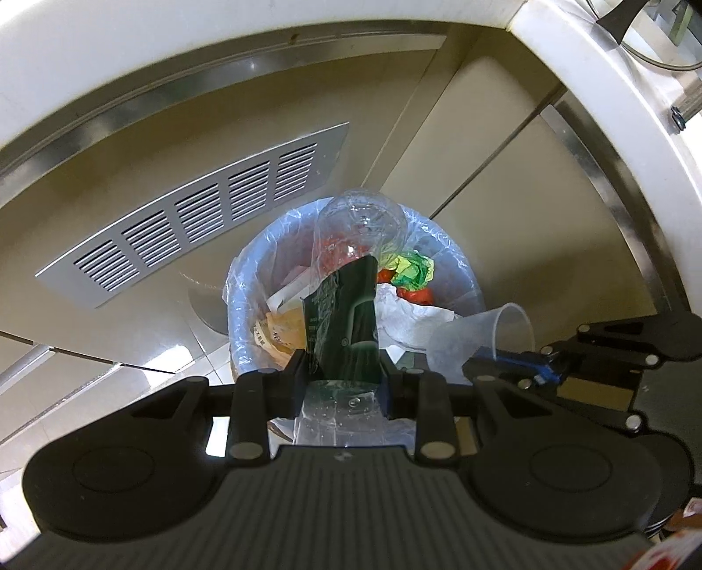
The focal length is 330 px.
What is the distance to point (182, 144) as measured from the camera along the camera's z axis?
0.137m

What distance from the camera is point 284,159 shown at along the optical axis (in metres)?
0.208

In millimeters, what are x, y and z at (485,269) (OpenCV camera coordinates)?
(146, -9, 316)

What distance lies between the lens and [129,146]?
0.115 metres

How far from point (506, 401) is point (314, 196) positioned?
251 mm

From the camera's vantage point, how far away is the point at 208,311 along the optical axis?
389 mm

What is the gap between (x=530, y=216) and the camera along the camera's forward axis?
0.788 feet

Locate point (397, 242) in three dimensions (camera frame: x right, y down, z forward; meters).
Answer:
(0.029, -0.019, 0.172)

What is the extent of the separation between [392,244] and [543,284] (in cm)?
18.3

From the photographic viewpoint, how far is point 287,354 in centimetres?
26.2

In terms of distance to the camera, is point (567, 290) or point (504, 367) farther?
point (567, 290)

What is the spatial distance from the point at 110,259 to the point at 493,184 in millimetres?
302

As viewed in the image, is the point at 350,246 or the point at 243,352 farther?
the point at 243,352

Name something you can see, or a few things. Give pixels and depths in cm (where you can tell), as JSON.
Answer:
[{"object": "dark green label", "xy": [347, 316], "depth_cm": 13.0}, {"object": "round bin", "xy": [239, 303], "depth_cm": 25.8}, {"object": "clear plastic bottle", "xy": [358, 228]}, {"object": "cup", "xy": [492, 333], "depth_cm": 17.6}]

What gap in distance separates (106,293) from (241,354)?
119 mm

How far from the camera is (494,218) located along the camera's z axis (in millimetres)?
275

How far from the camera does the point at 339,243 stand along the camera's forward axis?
0.532 ft

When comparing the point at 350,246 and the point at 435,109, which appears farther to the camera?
the point at 435,109
